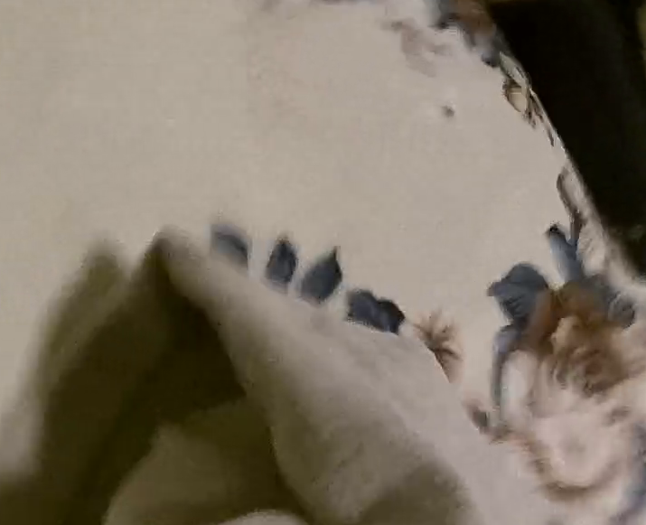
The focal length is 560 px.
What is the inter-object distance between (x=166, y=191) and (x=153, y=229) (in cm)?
1.1

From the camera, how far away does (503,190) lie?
0.775 ft

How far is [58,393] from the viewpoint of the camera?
0.111 metres

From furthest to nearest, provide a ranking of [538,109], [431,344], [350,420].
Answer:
[538,109] → [431,344] → [350,420]

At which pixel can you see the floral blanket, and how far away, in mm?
(117, 122), 129 mm

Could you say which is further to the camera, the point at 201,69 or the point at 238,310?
the point at 201,69

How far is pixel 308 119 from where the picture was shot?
170 millimetres

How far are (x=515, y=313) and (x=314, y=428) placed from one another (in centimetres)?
16.3

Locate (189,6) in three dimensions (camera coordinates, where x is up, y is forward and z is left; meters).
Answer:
(0.076, 0.146, 0.043)

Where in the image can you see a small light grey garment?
(333, 438)

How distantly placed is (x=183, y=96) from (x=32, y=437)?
0.091 metres

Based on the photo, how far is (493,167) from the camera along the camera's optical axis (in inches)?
9.22

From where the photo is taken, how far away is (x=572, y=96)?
28.6cm

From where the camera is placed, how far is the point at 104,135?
127 millimetres

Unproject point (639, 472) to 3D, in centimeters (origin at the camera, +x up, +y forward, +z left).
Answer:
(-13.4, 30.1, -20.9)

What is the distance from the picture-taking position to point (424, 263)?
0.194 m

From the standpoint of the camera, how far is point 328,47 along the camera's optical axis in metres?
0.180

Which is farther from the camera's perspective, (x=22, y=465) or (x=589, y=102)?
(x=589, y=102)

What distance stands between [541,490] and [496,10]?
0.821ft
